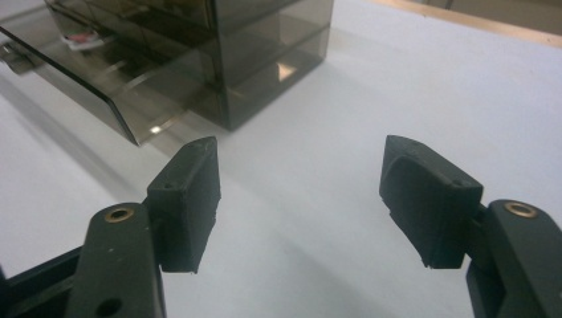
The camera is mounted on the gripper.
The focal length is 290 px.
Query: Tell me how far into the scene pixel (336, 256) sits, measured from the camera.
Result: 14.7 cm.
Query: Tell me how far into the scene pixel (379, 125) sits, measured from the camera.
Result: 21.7 cm.
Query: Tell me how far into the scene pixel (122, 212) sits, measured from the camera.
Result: 6.9 cm.
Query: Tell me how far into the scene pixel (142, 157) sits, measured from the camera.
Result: 19.0 cm.
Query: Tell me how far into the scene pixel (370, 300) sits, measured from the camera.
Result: 13.4 cm.
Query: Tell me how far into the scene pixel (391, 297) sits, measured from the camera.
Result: 13.4 cm.
